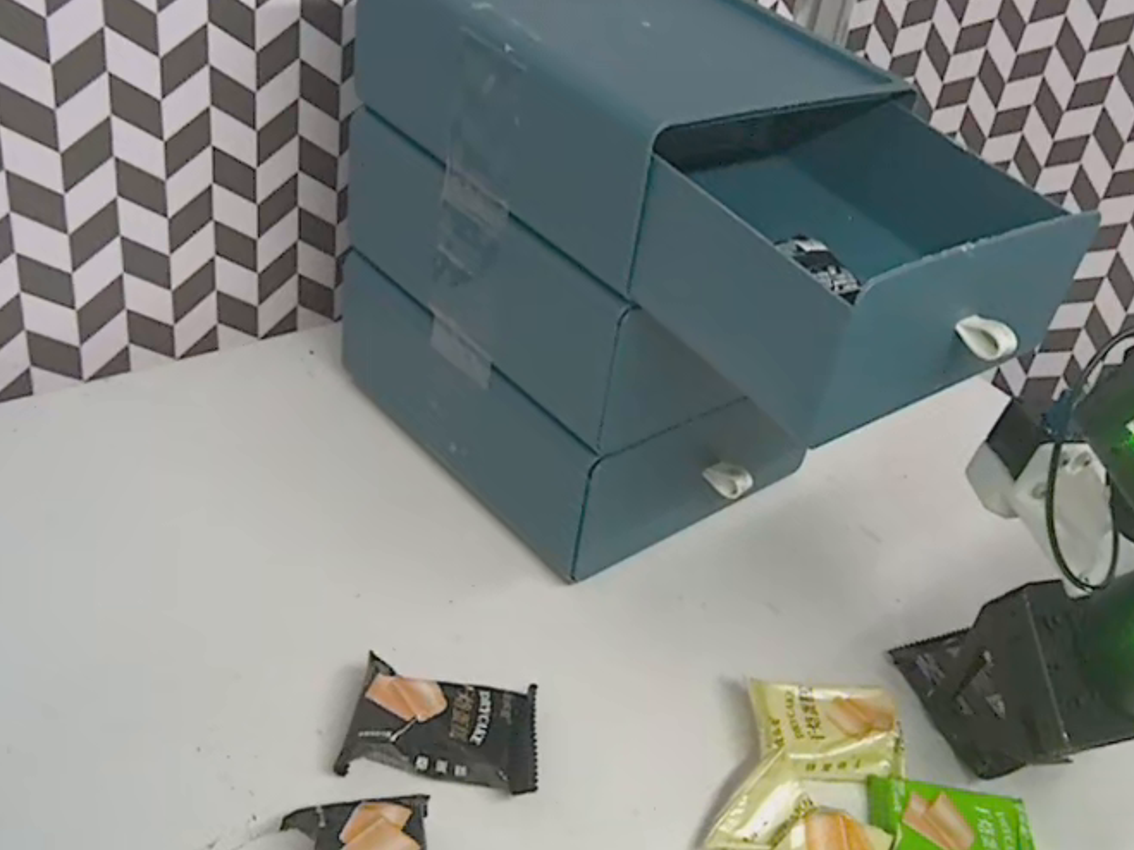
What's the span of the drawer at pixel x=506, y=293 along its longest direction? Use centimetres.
roughly 20.5 centimetres

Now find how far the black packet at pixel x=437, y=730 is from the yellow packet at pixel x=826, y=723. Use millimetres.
roughly 175 millimetres

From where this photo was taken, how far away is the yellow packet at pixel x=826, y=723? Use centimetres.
roughly 52.9 centimetres

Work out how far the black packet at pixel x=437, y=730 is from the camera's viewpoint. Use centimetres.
roughly 48.0 centimetres

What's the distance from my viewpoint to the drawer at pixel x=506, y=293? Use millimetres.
roughly 537 millimetres

